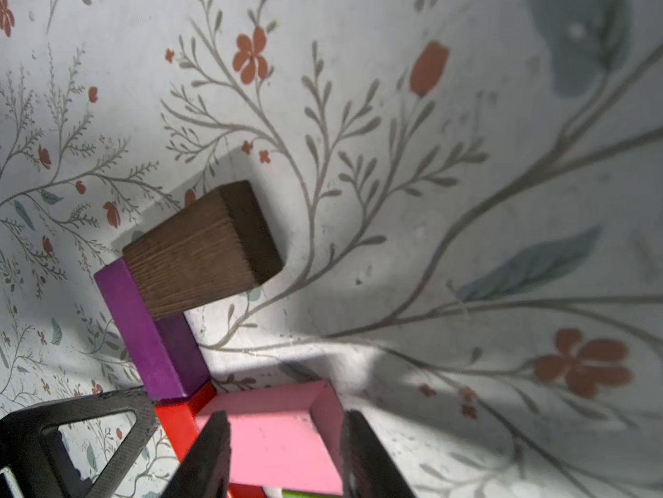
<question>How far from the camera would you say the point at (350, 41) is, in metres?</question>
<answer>Estimated at 0.074 metres.</answer>
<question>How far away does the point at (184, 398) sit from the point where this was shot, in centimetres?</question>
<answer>It's about 12.2 centimetres away.</answer>
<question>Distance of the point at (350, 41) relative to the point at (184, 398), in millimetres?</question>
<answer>Approximately 128 millimetres.</answer>
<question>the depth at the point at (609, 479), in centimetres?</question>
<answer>Around 8.0 centimetres.</answer>
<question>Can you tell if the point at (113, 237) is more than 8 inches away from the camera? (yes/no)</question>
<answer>no</answer>
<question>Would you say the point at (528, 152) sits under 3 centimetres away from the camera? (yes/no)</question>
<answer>no</answer>
